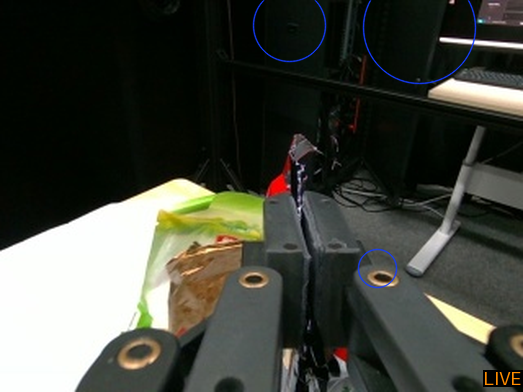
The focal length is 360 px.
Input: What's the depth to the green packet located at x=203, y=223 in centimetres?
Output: 29.6
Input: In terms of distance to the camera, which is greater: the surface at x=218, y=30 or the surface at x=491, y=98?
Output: surface at x=218, y=30
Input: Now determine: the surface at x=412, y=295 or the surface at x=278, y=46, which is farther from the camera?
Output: surface at x=278, y=46
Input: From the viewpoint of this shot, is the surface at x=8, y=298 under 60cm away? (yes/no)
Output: Yes
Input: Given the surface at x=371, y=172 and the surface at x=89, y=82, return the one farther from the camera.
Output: surface at x=371, y=172
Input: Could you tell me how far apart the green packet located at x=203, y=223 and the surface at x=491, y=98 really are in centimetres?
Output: 109.6
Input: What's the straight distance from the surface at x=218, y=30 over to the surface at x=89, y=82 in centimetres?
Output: 51.3
